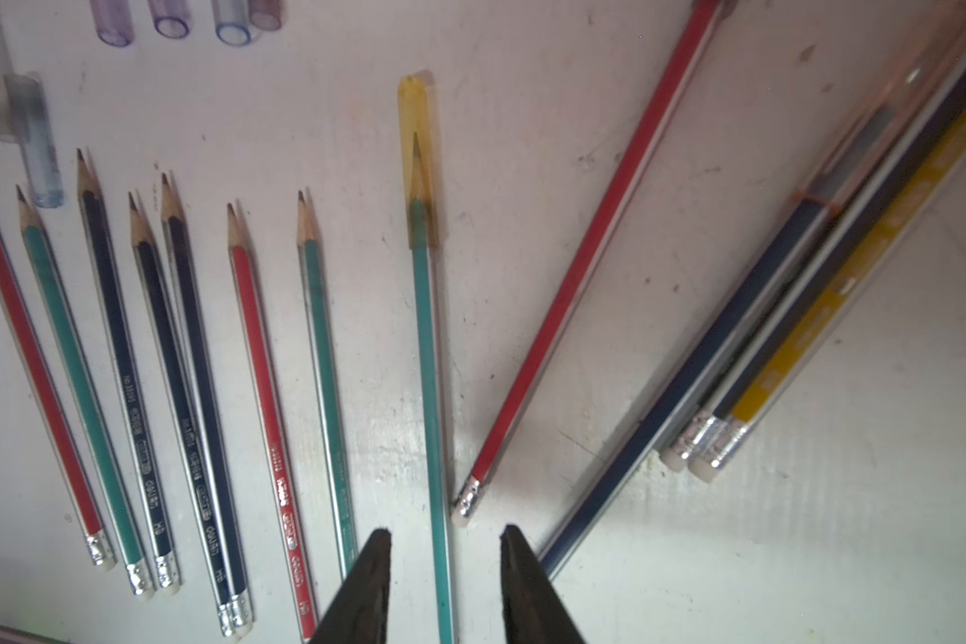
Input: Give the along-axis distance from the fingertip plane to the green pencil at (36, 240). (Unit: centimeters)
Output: around 10.4 cm
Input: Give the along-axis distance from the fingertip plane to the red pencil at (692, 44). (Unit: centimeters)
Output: around 5.9 cm
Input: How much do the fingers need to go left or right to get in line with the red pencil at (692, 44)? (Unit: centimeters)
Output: right: 6.3 cm
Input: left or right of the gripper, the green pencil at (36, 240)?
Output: left
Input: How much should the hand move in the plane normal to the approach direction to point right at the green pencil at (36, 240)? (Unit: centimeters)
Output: left: 18.8 cm / up: 4.8 cm
